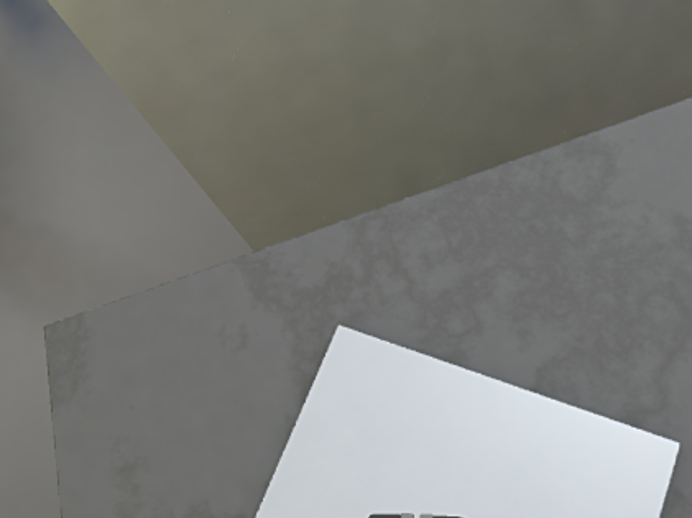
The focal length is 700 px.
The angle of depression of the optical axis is 63 deg.
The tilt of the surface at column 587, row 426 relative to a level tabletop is 0 deg.
